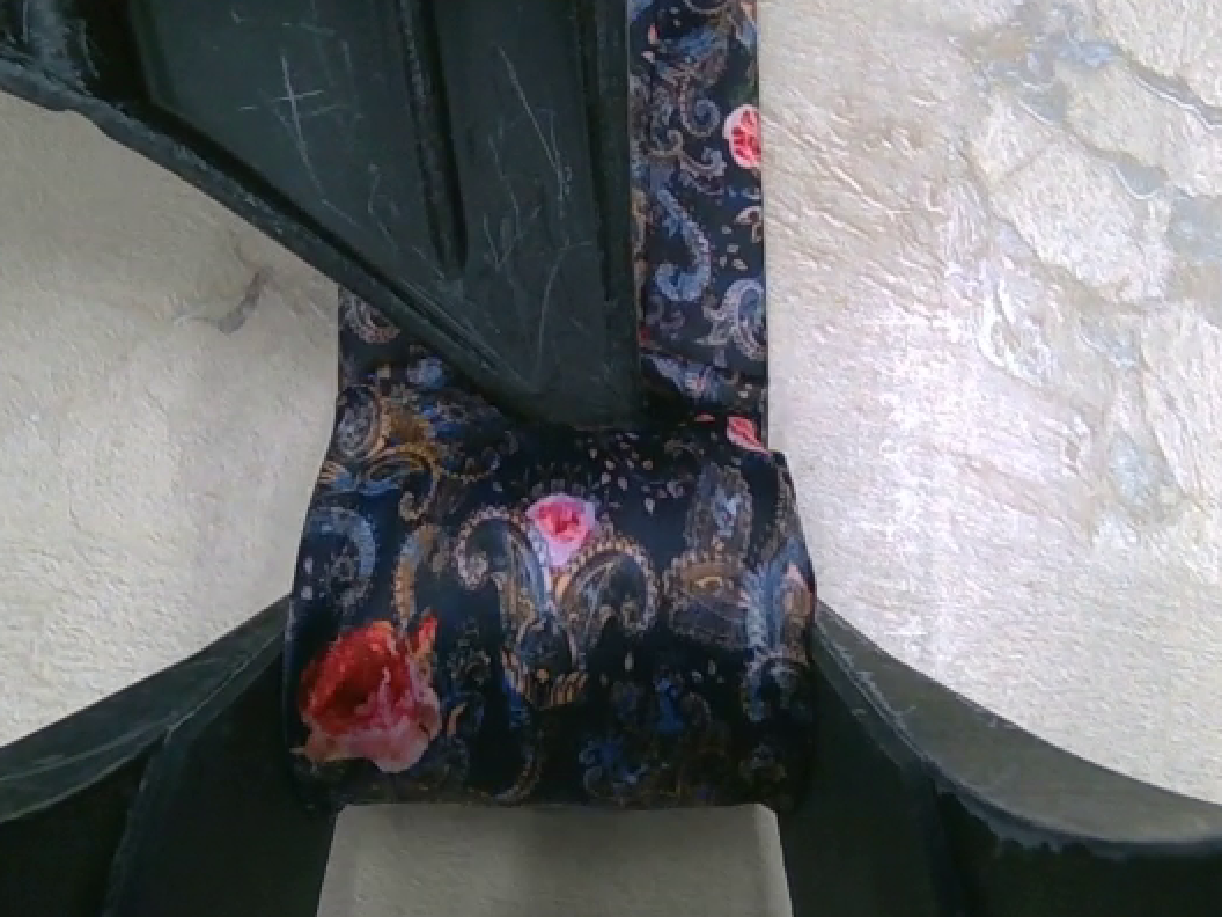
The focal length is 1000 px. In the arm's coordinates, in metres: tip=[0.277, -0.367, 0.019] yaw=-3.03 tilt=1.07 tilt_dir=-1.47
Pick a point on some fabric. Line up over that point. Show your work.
Fabric: at (549, 619)
Spot straight below the gripper: (558, 596)
Offset right in the image ~ -0.001 m
Offset up in the image ~ -0.005 m
Image right, in the arm's axes = (cos(yaw), sin(yaw)) = (cos(-3.03), sin(-3.03)) = (-0.994, -0.111)
Image up, in the arm's axes = (-sin(yaw), cos(yaw)) = (0.111, -0.994)
Move = offset right * image right + offset up * image up = -0.001 * (-0.994, -0.111) + (-0.005) * (0.111, -0.994) = (0.000, 0.005) m
New position = tip + move = (0.277, -0.367) + (0.000, 0.005) = (0.277, -0.362) m
Distance to move = sqrt(0.000**2 + 0.005**2) = 0.005 m
Lined up already (within 0.02 m)? 0.005 < 0.02, so yes
